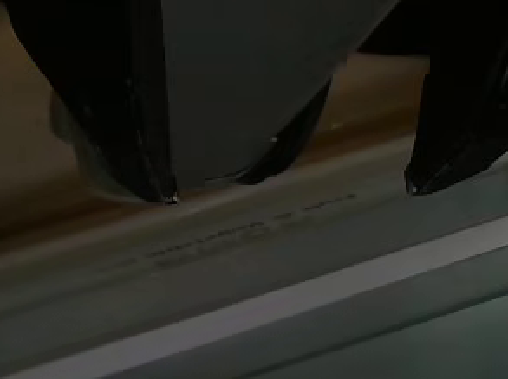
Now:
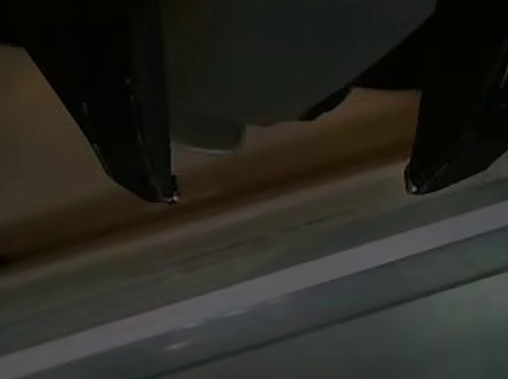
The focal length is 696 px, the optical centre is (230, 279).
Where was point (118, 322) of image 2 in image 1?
[94, 348]
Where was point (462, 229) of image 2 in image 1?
[500, 233]
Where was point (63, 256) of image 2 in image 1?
[25, 242]
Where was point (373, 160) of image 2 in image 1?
[369, 134]
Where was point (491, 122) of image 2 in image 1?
on the gripper
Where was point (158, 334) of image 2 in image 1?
[143, 360]
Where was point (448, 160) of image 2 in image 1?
on the gripper
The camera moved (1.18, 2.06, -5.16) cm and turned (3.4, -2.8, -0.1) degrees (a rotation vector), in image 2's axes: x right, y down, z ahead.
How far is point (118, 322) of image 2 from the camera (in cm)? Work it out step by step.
In image 1: (94, 348)
Lens distortion: small
Without the rotation = (94, 348) rotated by (-3.4, 2.8, 0.1) degrees = (128, 389)
Disparity in y = 389 - 322 = 67 px
Pixels from centre = 389 - 279 = 110 px
Depth = (focal length × move down - pixels from centre × move ahead) / disparity = (696 × 2.06 - 110 × (-5.16)) / 67 = (1433.76 - (-567.6)) / 67 = 2001.36 / 67 = 29.9 cm
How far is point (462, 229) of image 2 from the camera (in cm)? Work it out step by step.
In image 1: (500, 233)
Lens distortion: small
Without the rotation = (500, 233) rotated by (-3.4, 2.8, 0.1) degrees = (539, 274)
Disparity in x = 539 - 462 = 77 px
Pixels from centre = 539 - 230 = 309 px
Depth = (focal length × move right - pixels from centre × move ahead) / disparity = (696 × 1.18 - 309 × (-5.16)) / 77 = (821.28 - (-1594.44)) / 77 = 2415.72 / 77 = 31.4 cm
